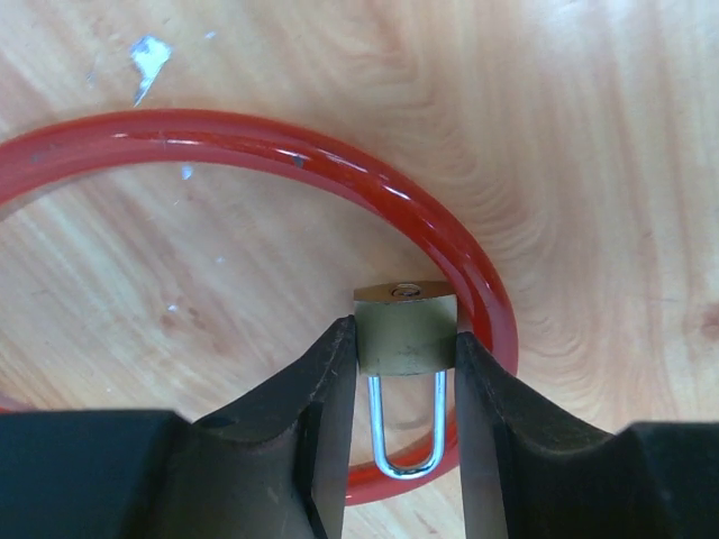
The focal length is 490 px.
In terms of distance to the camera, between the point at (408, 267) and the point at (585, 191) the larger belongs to the point at (408, 267).
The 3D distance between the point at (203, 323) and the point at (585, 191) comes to 127 mm.
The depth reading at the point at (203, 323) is 169 mm.
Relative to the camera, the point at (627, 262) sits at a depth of 130 mm.
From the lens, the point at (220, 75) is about 120 mm away.
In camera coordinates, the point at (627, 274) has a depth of 132 mm.
